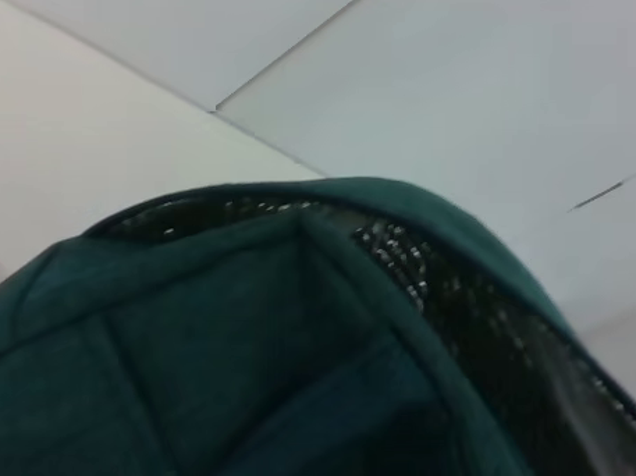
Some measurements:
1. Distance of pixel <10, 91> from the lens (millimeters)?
Looks like 401 mm.
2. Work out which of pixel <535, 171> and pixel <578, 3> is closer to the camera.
Pixel <578, 3> is the nearer one.
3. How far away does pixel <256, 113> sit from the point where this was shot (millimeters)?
Roughly 543 mm from the viewpoint.
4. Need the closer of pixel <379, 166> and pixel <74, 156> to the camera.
Closer: pixel <74, 156>
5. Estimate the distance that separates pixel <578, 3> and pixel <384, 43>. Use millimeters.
roughly 118 mm
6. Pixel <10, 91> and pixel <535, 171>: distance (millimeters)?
It comes to 427 mm.
